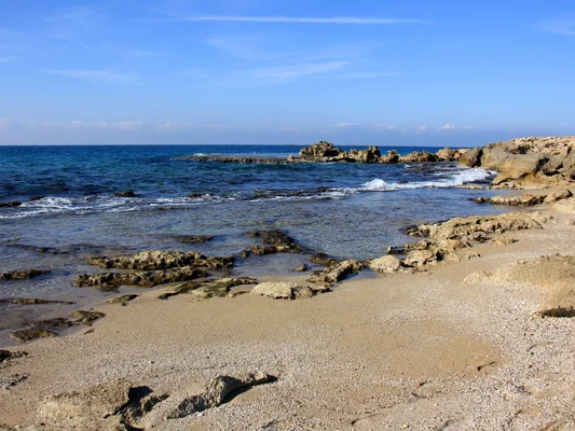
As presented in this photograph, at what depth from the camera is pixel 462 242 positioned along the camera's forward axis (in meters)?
10.5

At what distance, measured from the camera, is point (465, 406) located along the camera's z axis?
416cm

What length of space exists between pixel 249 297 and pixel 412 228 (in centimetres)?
704

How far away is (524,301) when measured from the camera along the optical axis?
6.63 metres

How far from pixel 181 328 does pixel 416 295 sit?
3.53 metres

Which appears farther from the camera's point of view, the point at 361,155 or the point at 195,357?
the point at 361,155

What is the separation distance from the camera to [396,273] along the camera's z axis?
881cm

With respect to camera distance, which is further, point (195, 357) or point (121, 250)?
point (121, 250)

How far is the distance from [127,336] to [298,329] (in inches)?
85.2

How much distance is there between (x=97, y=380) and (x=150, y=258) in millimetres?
4772

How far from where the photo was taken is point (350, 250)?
11036 mm

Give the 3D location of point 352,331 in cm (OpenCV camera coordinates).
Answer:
(82, 147, 605)

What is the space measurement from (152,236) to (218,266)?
3.70 m

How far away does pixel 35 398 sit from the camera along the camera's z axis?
4.68 m

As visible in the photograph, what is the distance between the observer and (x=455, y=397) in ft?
14.2

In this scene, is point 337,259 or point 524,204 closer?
point 337,259

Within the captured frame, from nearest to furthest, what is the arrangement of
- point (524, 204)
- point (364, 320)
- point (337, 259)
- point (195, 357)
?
point (195, 357) → point (364, 320) → point (337, 259) → point (524, 204)

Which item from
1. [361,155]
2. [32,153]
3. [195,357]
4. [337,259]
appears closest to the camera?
[195,357]

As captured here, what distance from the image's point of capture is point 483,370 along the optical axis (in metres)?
4.88

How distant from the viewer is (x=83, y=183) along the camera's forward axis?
2600 centimetres

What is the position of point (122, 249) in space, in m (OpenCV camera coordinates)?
(-3.80, 0.78, 11.13)

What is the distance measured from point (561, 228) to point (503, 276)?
220 inches

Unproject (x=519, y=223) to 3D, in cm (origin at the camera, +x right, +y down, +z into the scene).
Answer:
(596, 21, 1215)
